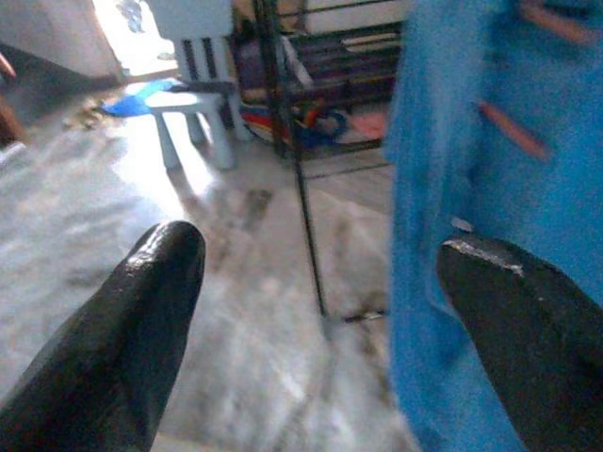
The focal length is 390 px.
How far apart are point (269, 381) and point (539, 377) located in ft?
2.762

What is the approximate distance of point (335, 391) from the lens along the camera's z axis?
31.76 inches

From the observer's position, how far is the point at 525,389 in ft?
0.227

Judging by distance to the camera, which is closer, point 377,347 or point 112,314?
point 112,314

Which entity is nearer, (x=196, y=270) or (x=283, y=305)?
(x=196, y=270)

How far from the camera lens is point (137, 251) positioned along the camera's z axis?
8.2 cm

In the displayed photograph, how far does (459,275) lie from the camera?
9.3cm

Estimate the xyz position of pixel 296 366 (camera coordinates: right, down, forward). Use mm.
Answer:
(-17, 324, 856)

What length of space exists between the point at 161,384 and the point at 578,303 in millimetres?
77

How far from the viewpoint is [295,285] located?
1.028 metres

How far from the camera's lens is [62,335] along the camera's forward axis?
0.062m

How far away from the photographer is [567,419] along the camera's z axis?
6.2 centimetres

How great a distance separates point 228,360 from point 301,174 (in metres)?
0.464

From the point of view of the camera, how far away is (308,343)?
893 millimetres

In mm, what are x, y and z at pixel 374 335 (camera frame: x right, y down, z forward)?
(165, 264, 889)

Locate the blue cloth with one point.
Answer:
[471,187]

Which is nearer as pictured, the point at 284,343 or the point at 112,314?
the point at 112,314

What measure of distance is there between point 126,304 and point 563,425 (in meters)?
0.076
